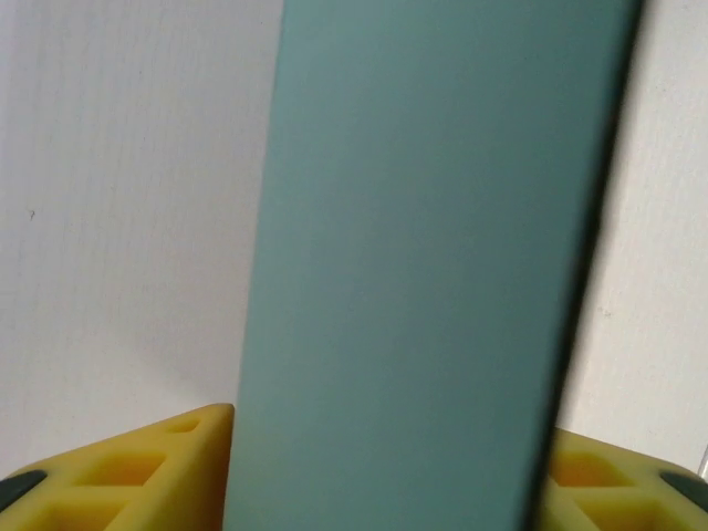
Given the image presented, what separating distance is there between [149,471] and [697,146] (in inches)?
9.06

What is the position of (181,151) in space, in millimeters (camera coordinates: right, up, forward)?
(-56, 38, 143)

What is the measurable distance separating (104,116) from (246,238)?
0.058 meters

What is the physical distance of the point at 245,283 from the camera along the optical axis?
15.2cm

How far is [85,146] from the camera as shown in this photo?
137 mm

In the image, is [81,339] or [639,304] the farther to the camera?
[639,304]

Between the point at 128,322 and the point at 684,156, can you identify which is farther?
the point at 684,156

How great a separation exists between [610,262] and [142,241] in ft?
0.602

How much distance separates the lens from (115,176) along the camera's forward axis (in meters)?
0.140

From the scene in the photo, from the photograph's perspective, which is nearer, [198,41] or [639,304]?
[198,41]

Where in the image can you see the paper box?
(431, 243)

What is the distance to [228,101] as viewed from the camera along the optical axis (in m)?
0.144

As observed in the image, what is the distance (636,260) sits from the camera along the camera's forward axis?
0.185 meters

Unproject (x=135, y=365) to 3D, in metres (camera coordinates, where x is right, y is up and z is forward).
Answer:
(-0.074, -0.034, 0.148)

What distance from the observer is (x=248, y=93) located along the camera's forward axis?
145 mm

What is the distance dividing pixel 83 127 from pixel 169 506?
12.4 centimetres

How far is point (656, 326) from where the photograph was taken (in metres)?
0.192

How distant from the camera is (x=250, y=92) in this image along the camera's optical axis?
0.475 ft
